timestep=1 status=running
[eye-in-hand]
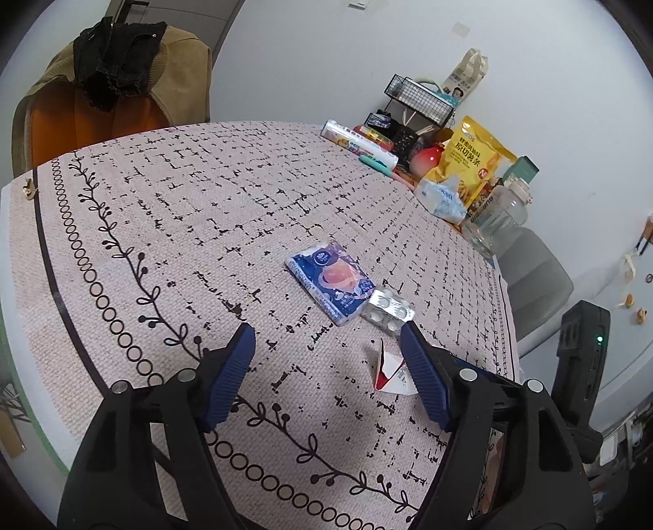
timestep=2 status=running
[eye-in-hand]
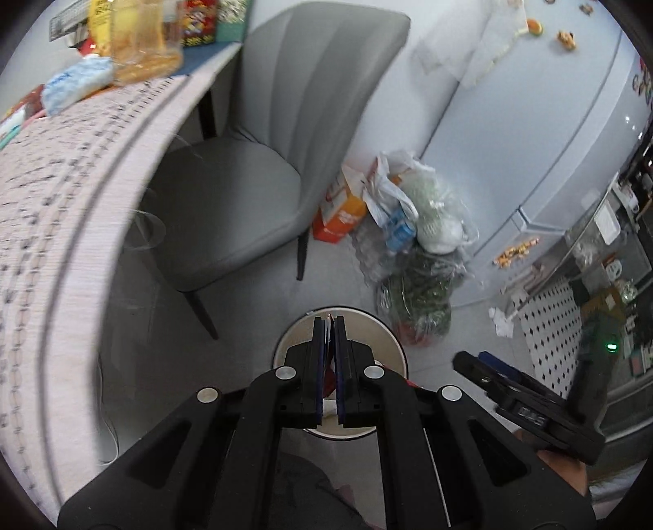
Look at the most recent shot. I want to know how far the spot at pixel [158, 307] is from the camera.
About 30.1 inches
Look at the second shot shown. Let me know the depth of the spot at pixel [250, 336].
About 31.5 inches
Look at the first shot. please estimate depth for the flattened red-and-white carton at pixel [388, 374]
About 7.3 inches
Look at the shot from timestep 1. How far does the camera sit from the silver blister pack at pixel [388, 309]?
About 8.3 inches
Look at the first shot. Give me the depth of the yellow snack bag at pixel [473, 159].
About 24.5 inches
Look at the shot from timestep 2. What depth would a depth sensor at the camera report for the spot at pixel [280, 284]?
About 36.4 inches
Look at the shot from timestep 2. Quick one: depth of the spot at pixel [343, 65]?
About 14.6 inches
